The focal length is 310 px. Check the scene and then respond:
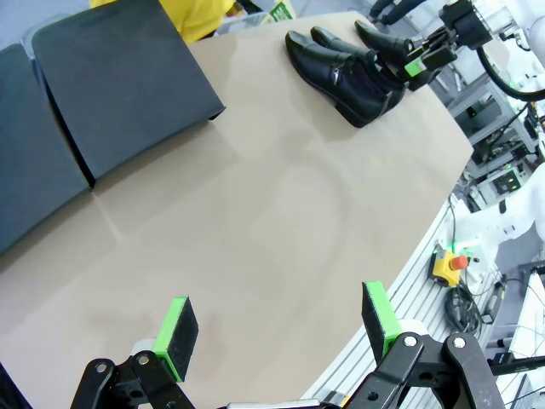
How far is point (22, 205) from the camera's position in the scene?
0.893 ft

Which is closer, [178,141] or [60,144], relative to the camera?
[60,144]

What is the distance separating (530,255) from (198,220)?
3.83m

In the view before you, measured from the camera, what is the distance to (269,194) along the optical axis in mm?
490

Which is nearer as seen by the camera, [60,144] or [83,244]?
[60,144]

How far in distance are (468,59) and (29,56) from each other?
3.94 metres

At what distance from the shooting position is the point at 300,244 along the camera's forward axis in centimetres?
48.2

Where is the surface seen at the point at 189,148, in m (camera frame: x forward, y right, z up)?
(0.461, -0.131, 0.094)

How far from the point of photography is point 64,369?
11.34 inches

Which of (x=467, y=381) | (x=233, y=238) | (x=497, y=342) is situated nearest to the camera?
(x=467, y=381)

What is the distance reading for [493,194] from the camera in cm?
239.8

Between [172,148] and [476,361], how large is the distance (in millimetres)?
457

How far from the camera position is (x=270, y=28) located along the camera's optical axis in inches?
25.28

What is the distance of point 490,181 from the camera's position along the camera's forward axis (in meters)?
2.41

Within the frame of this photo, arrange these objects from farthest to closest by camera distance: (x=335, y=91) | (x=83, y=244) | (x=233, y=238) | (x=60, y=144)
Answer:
(x=335, y=91), (x=233, y=238), (x=83, y=244), (x=60, y=144)

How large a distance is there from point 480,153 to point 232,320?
9.381ft

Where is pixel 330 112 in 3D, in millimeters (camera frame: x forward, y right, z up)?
(613, 118, 200)

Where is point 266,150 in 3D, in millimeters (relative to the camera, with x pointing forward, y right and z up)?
(517, -12, 100)

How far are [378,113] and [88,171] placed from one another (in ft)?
1.76

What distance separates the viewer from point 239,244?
1.451ft

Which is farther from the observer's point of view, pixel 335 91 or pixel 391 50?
pixel 391 50

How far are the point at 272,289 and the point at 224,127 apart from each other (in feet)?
0.89

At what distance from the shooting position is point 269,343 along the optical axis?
40.8cm
